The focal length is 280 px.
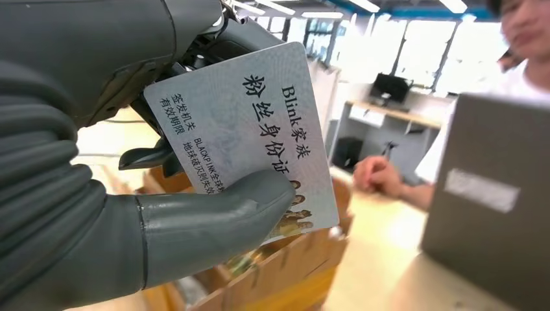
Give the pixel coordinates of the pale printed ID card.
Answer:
(240, 136)

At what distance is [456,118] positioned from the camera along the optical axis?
11.76 inches
